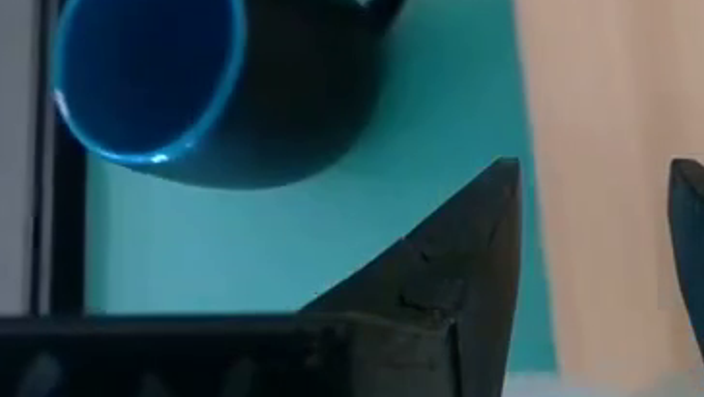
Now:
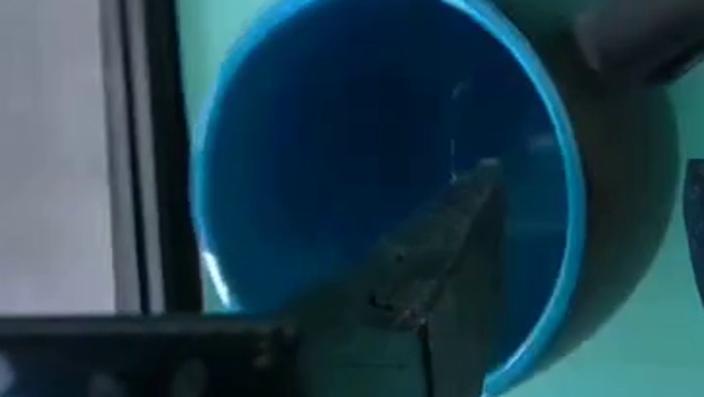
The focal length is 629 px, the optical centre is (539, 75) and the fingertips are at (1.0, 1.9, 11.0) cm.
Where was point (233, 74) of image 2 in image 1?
[75, 13]
